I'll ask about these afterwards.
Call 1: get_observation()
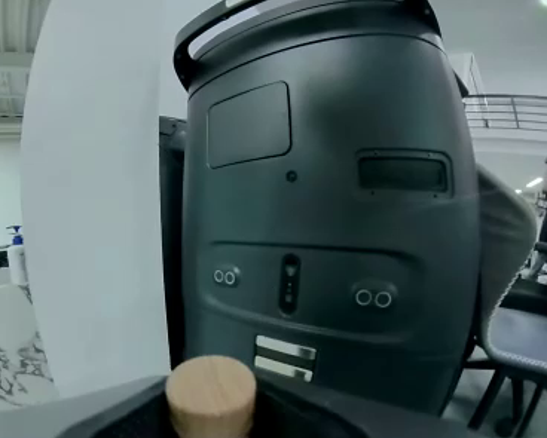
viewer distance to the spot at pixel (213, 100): 39.4cm
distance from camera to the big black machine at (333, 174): 30.5cm
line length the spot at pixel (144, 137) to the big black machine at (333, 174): 32.3cm
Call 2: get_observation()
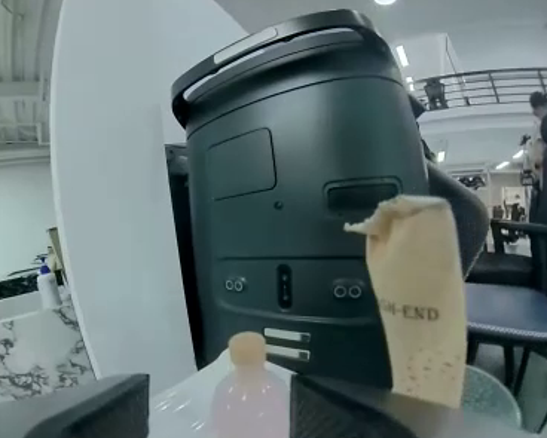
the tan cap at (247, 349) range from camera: 15.3cm
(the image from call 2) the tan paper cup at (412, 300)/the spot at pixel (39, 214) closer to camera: the tan paper cup at (412, 300)
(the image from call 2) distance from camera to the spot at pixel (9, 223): 161.2cm
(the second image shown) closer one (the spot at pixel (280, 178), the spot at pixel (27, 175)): the spot at pixel (280, 178)
